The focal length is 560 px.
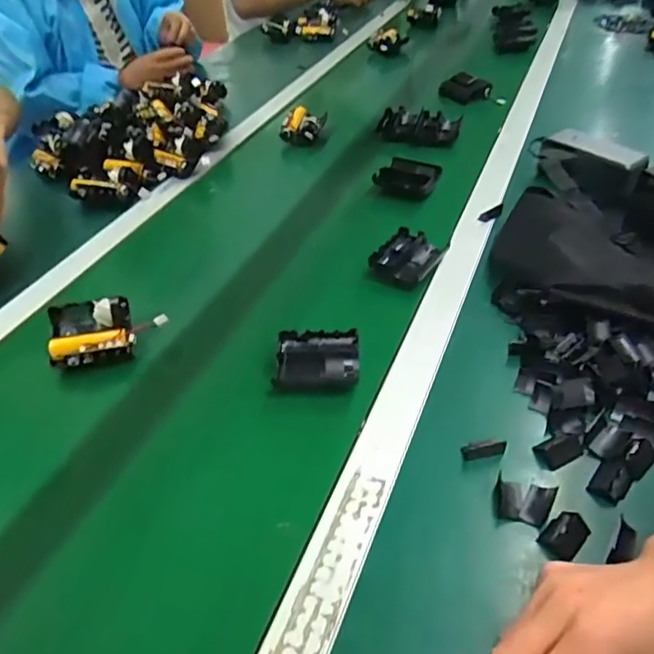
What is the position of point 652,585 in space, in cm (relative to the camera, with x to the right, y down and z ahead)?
(18.5, 14.7, 31.8)

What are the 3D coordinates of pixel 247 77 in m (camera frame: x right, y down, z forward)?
(-0.177, -0.559, 1.248)

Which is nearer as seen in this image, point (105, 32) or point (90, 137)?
point (90, 137)

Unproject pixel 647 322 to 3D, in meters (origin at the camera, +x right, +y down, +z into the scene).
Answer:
(0.297, -0.004, 0.517)

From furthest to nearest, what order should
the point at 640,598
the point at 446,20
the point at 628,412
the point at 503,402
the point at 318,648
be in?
the point at 446,20
the point at 503,402
the point at 628,412
the point at 318,648
the point at 640,598

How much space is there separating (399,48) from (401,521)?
1069 millimetres

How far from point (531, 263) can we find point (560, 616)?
14.69 inches

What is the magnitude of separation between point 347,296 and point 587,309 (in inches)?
11.56

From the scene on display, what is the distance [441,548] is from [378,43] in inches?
42.34

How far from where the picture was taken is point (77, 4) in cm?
101.5

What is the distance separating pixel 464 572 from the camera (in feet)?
2.029

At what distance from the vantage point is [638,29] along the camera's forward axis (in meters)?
1.295

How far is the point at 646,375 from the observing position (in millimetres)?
491

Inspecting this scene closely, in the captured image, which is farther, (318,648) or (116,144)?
(116,144)

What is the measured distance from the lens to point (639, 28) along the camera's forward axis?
129.7cm

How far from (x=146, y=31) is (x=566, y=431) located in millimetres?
1195

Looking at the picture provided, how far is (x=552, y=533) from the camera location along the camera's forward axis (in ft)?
1.297

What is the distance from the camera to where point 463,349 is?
1.809ft

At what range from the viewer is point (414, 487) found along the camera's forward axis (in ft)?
2.024

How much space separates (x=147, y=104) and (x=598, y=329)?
2.581 feet

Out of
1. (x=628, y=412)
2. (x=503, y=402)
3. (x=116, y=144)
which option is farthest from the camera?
(x=116, y=144)

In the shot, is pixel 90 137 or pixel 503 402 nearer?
pixel 503 402

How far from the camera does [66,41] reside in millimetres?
1029
